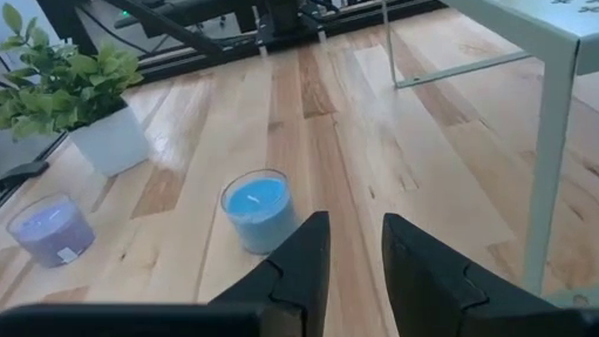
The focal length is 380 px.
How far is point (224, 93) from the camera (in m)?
0.581
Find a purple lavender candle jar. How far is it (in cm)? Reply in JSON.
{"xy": [50, 229], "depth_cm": 31.9}
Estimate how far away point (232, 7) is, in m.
1.021
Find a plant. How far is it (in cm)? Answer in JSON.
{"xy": [63, 94], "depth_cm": 35.2}
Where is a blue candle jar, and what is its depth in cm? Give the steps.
Location: (256, 197)
Opposite edges: (234, 225), (290, 195)
Size in the image = sqrt((290 - 234)^2 + (225 - 195)^2) = 64 px
Real size ≈ 4.5 cm
Depth = focal length * real size / size in the image = 380 * 4.5 / 64 = 26.7 cm
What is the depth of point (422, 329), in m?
0.074
